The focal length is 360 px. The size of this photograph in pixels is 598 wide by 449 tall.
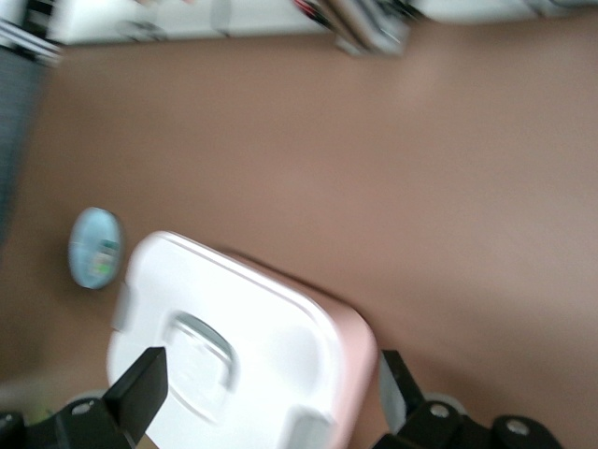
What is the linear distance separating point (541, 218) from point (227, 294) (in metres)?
0.333

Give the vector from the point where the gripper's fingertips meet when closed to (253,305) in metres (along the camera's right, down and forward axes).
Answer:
(-0.037, 0.020, 0.201)

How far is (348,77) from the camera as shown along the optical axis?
0.515 meters

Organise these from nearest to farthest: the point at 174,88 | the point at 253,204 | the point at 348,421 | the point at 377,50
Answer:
the point at 348,421, the point at 377,50, the point at 253,204, the point at 174,88

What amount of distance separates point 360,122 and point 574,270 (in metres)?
0.300

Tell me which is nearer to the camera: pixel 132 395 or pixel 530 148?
pixel 132 395

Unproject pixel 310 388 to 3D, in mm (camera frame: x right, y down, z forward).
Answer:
(8, 143, 319)

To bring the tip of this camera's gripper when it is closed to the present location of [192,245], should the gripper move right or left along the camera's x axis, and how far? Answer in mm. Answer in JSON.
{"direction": "left", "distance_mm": 119}

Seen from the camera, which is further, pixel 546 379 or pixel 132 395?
pixel 546 379

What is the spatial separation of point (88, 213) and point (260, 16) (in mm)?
604

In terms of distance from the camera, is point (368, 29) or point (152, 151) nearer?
point (368, 29)

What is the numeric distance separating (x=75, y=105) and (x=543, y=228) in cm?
116.6

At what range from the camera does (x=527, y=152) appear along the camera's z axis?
0.377m

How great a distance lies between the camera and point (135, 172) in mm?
799

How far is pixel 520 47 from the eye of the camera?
1.289 ft

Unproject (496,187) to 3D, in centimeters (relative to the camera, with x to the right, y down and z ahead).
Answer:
(21.2, -4.2, 39.0)

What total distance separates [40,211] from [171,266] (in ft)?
2.913

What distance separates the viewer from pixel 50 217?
102.7cm

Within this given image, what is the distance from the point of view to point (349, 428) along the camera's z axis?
17.78 inches

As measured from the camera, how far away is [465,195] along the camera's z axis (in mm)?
407

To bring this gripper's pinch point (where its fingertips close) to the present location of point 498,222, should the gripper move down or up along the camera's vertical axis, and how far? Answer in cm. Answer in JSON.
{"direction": "up", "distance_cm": 6.4}

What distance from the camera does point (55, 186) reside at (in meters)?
1.035

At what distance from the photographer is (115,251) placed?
80.4 centimetres

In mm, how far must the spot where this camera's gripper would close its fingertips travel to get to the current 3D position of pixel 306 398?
182

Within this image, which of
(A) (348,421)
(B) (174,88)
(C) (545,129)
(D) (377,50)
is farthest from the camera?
(B) (174,88)

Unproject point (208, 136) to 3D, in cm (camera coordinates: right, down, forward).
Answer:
(-17.2, -16.8, 67.4)
